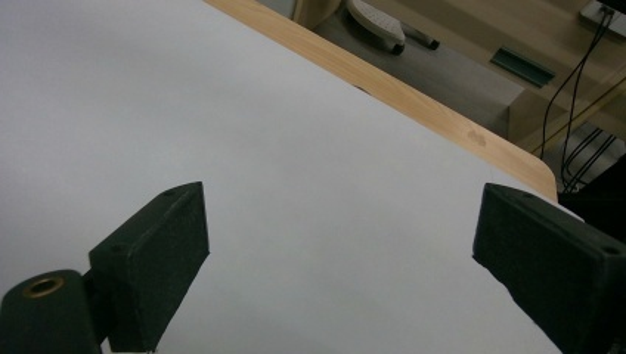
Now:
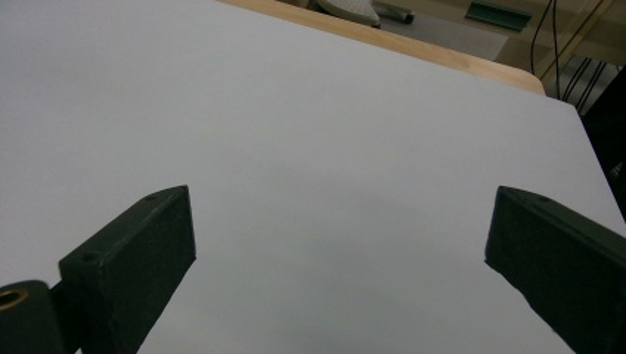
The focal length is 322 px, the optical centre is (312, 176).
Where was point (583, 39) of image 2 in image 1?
[600, 109]
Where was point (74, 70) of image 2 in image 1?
[51, 84]
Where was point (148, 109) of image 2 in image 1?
[123, 154]
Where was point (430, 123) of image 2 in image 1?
[432, 222]
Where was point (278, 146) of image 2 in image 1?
[259, 230]
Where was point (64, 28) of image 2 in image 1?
[55, 26]
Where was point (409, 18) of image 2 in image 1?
[434, 44]
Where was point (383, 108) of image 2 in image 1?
[385, 194]
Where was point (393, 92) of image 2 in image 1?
[400, 173]
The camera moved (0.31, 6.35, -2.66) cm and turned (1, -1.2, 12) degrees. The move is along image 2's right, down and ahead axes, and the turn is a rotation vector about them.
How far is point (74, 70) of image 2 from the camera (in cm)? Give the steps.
In image 1: (51, 84)
Lens distortion: small
Without the rotation = (51, 84) rotated by (-1, 1.2, -12) degrees = (50, 146)
Disparity in y = 146 - 70 = 76 px
Pixels from centre = 146 - 176 = -30 px
Depth = (focal length * move down - pixels from centre * move ahead) / disparity = (322 * 6.35 - (-30) * (-2.66)) / 76 = (2044.7 - 79.8) / 76 = 1964.9 / 76 = 25.9 cm
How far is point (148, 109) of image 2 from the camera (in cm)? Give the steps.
In image 1: (123, 154)
Lens distortion: small
Without the rotation = (123, 154) rotated by (-1, 1.2, -12) degrees = (132, 198)
Disparity in y = 198 - 109 = 89 px
Pixels from centre = 198 - 176 = 22 px
Depth = (focal length * move down - pixels from centre * move ahead) / disparity = (322 * 6.35 - 22 * (-2.66)) / 89 = (2044.7 - (-58.52)) / 89 = 2103.22 / 89 = 23.6 cm
